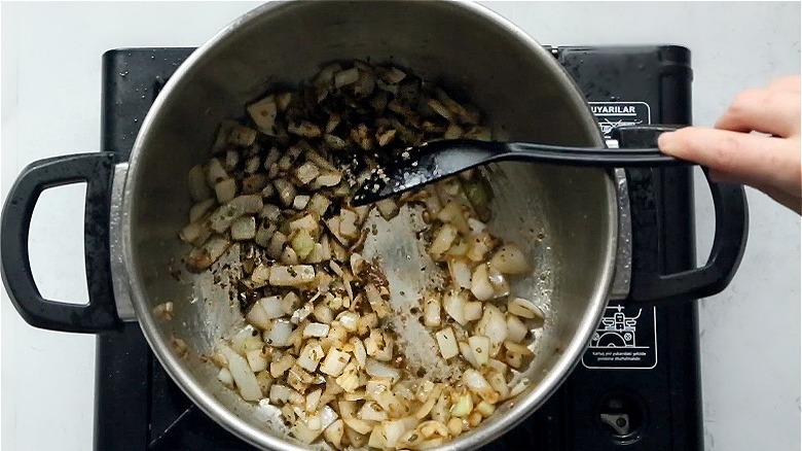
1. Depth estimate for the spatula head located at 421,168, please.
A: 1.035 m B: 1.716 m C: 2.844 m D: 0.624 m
D
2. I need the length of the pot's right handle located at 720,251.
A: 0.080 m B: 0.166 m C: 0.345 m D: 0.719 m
A
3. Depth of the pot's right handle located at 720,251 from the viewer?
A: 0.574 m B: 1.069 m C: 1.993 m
A
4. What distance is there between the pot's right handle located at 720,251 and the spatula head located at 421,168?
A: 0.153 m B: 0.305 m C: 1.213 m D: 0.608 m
A
